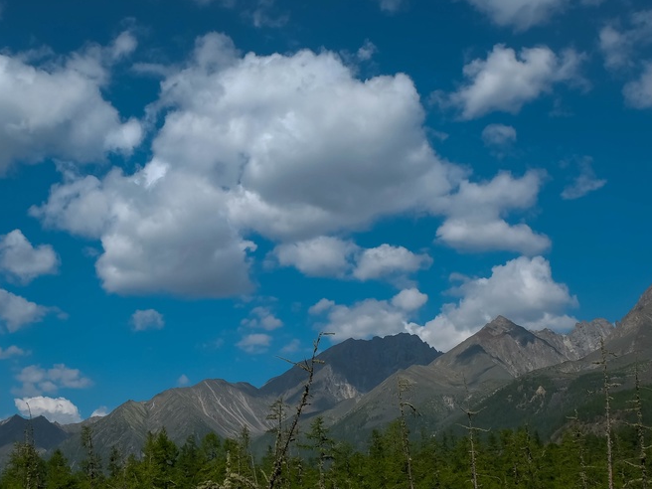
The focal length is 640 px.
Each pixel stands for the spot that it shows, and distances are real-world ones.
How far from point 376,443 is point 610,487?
121 ft

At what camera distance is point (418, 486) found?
7096 centimetres

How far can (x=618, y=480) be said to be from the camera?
81.2m

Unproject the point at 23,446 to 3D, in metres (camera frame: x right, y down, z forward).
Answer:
(-28.89, 19.53, 56.91)

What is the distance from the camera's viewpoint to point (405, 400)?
47.8 meters

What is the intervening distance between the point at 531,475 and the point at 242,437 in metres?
32.2

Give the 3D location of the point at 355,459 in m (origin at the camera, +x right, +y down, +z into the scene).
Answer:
(2.94, 25.62, 76.86)

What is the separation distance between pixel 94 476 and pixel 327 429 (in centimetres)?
2817

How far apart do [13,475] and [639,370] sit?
59572mm

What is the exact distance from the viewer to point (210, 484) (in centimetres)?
1401

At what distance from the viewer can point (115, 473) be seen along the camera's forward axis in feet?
229

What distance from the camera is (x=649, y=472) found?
279 feet

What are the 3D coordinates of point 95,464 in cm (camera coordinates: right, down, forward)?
(-2324, 2240, 6122)

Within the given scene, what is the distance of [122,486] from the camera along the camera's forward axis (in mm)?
54435

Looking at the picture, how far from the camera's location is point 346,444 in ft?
233

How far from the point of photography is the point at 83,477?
65302 millimetres
